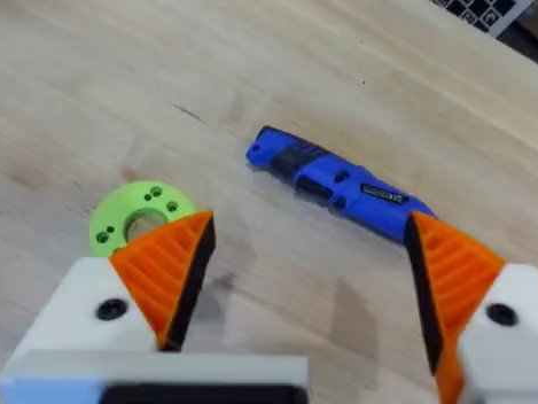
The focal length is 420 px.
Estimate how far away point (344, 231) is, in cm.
42.2
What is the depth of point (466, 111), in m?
0.512
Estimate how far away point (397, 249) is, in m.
0.431
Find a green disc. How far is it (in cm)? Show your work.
Pixel: (147, 196)
Edge pixels: (90, 234), (177, 189)
Apparent size = √((177 - 90)² + (234 - 189)²) = 98 px
True size ≈ 7.8 cm
Depth = focal length · true size / apparent size = 420 · 7.8 / 98 = 33.4 cm
